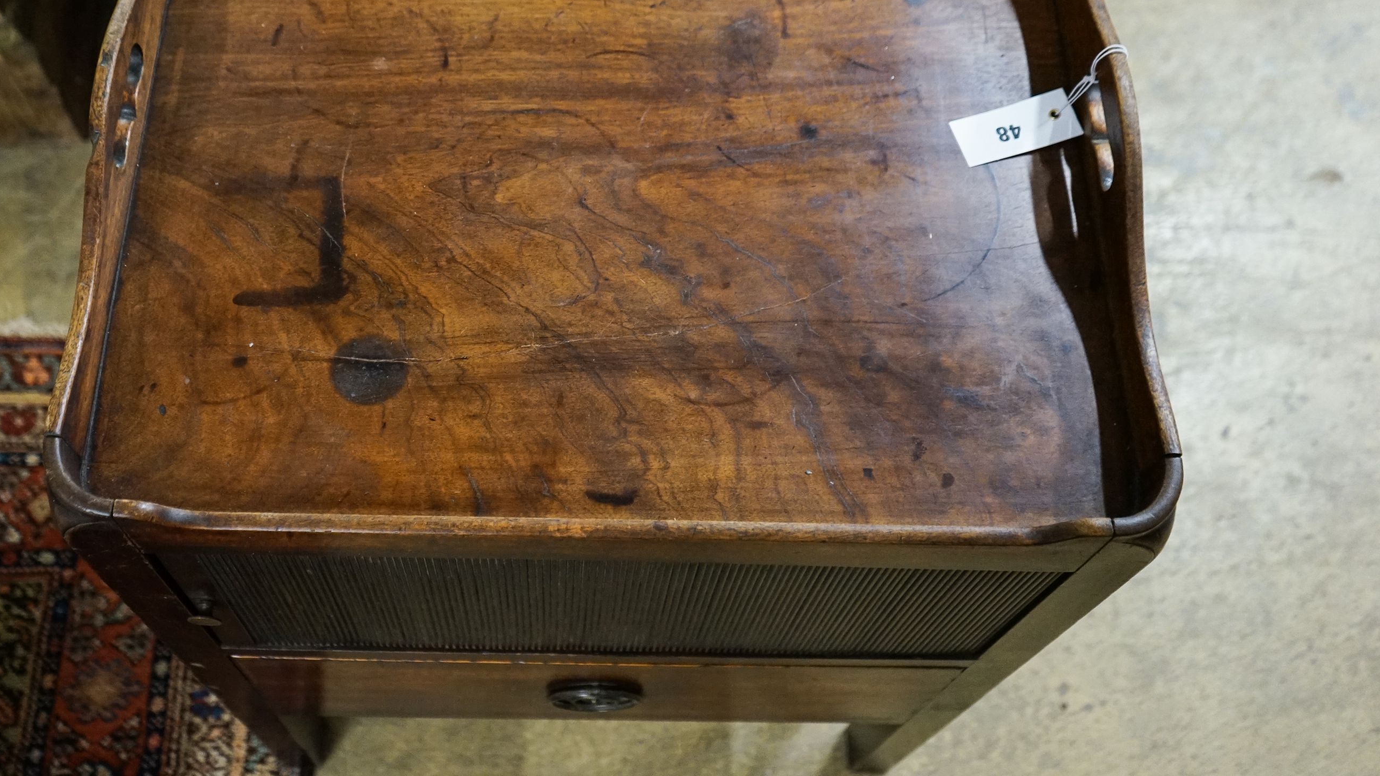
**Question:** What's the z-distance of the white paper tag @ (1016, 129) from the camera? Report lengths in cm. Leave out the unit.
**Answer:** 101.8

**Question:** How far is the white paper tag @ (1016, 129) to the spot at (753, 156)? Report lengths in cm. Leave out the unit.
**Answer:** 13.0

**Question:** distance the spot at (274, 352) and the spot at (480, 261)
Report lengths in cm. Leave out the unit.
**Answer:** 10.6

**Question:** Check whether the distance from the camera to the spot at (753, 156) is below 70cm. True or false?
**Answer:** False

